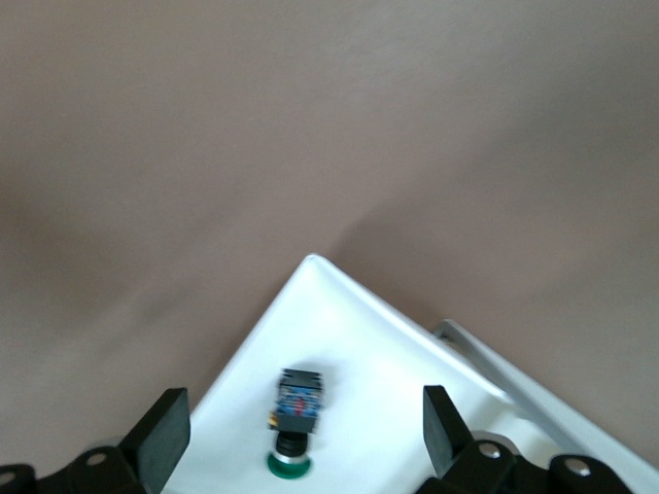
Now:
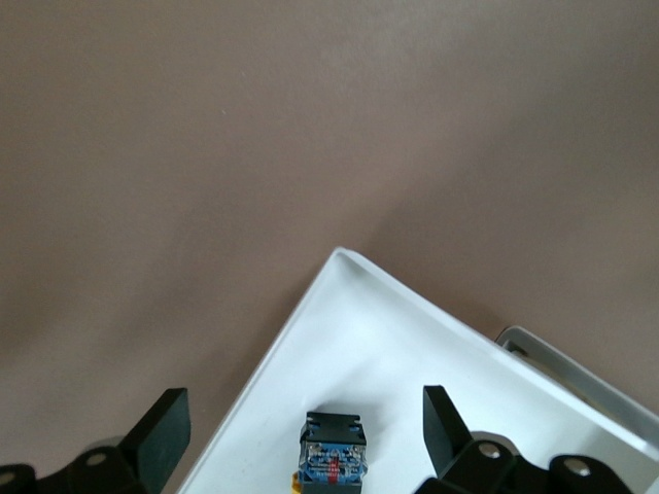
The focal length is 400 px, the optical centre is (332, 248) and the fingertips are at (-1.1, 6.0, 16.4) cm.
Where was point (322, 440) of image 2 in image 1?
[293, 385]
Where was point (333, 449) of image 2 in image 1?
[300, 391]
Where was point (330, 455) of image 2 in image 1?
[297, 395]
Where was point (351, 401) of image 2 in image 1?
[314, 364]
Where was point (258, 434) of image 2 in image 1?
[245, 383]
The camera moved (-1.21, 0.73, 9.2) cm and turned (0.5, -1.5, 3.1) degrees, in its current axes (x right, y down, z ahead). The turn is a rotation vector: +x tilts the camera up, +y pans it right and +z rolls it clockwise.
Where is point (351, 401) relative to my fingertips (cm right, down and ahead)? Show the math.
Match in image 1: (314, 364)
Lens distortion: small
Corrected for the turn = (314, 364) rotated by (-0.5, 1.5, -3.1) degrees = (331, 368)
Parallax in y = 368 - 401 = -33 px
Pixels from centre = 368 - 248 = 120 px
Depth = (focal length * move down - pixels from centre * move ahead) / parallax = (400 * 0.73 - 120 * 9.2) / (-33) = (292 - 1104) / (-33) = -812 / (-33) = 24.6 cm
Right of the camera = (x - centre x) * depth / focal length = (351 - 332) * 24.6 / 400 = 1.2 cm
Down from the camera = (y - centre y) * depth / focal length = (401 - 248) * 24.6 / 400 = 9.4 cm
Offset = (right, down, depth) - fingertips = (1.2, 9.4, 24.6) - (-1.1, 6.0, 16.4) = (2.3, 3.4, 8.2) cm
Would the fingertips close on that exact spot? no
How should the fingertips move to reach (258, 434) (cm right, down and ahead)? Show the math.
Match in image 1: (245, 383)
Lens distortion: small
Corrected for the turn = (245, 383) rotated by (-0.5, 1.5, -3.1) degrees = (263, 390)
Parallax in y = 390 - 434 = -44 px
Pixels from centre = 390 - 248 = 142 px
Depth = (focal length * move down - pixels from centre * move ahead) / parallax = (400 * 0.73 - 142 * 9.2) / (-44) = (292 - 1306.4) / (-44) = -1014.4 / (-44) = 23.1 cm
Right of the camera = (x - centre x) * depth / focal length = (258 - 332) * 23.1 / 400 = -4.3 cm
Down from the camera = (y - centre y) * depth / focal length = (434 - 248) * 23.1 / 400 = 10.7 cm
Offset = (right, down, depth) - fingertips = (-4.3, 10.7, 23.1) - (-1.1, 6.0, 16.4) = (-3.2, 4.7, 6.7) cm
Would the fingertips close on that exact spot? no
